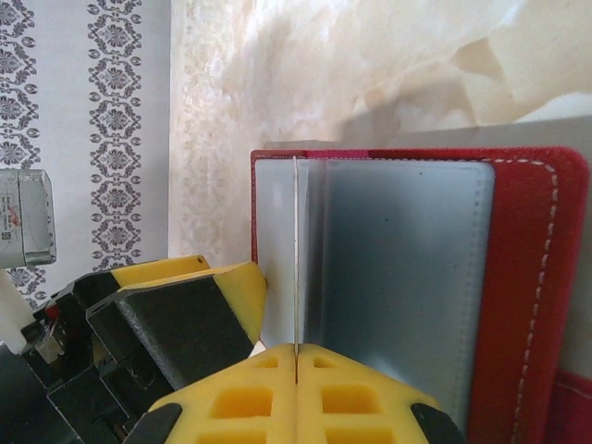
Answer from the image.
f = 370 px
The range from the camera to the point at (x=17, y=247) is 154 mm.
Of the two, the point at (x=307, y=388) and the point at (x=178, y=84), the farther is the point at (x=178, y=84).
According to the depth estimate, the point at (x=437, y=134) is 96 mm from the camera.
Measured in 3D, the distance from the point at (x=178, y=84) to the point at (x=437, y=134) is 431 mm.
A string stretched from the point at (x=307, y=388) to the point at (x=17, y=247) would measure 150 mm.
